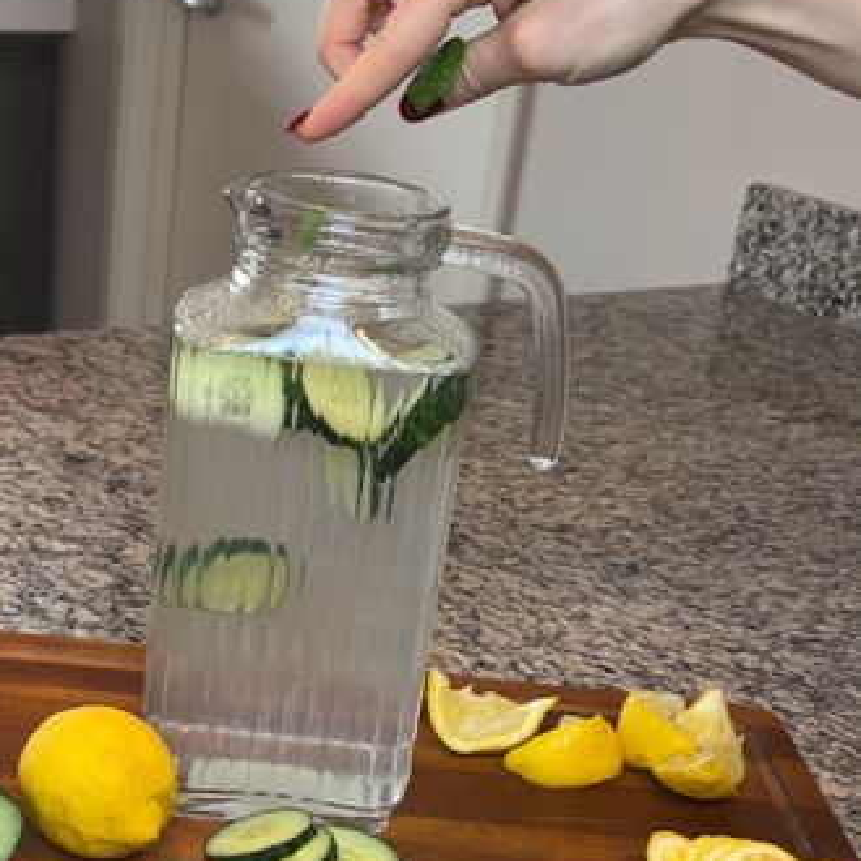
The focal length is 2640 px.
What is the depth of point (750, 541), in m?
1.545
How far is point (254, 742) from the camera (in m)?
1.107
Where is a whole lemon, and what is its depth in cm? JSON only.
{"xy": [97, 781], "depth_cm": 102.8}
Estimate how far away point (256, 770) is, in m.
1.111
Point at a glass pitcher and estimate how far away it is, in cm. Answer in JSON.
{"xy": [317, 489], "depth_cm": 104.9}
